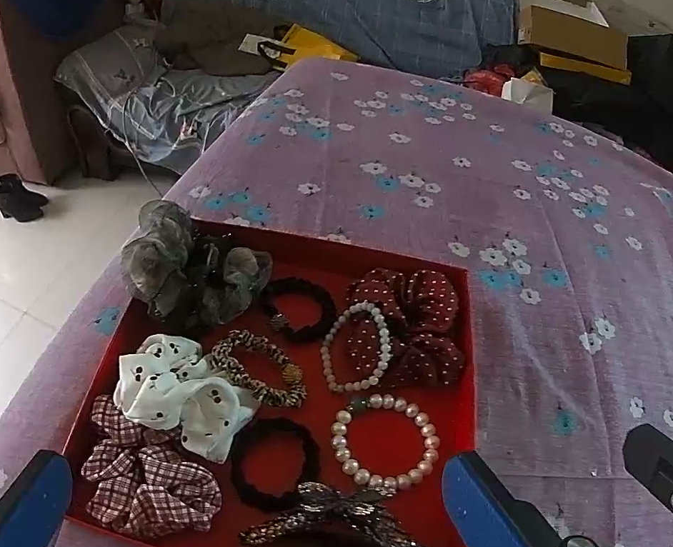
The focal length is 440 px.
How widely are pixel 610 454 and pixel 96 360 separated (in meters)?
0.394

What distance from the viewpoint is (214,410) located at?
21.8 centimetres

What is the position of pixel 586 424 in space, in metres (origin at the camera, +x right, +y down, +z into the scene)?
(0.201, 0.108, 0.290)

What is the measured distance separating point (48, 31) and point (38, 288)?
96.5 centimetres

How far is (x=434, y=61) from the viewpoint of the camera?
143.5cm

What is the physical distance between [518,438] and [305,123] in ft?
1.372

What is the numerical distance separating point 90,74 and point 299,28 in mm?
773

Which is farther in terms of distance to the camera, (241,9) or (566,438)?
(241,9)

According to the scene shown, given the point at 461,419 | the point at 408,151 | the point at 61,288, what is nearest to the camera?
the point at 461,419

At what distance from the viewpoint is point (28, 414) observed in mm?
234

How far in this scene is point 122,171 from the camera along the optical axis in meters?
1.654

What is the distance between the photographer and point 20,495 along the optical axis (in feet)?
0.220

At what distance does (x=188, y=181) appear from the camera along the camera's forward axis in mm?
420

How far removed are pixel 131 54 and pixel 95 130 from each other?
1.090 ft

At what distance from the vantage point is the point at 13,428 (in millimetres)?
224

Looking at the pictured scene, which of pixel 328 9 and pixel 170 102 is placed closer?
pixel 170 102

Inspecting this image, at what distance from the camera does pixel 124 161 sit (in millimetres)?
1557

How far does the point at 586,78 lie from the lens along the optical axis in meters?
1.092

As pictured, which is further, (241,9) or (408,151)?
(241,9)

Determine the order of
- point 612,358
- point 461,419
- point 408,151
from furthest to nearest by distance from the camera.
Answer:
point 408,151, point 612,358, point 461,419

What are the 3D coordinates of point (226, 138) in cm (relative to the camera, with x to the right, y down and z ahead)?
(-12.1, -15.7, 47.9)

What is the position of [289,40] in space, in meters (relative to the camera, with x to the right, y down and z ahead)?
(-0.134, -0.850, 1.431)

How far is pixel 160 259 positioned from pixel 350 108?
39.8 centimetres
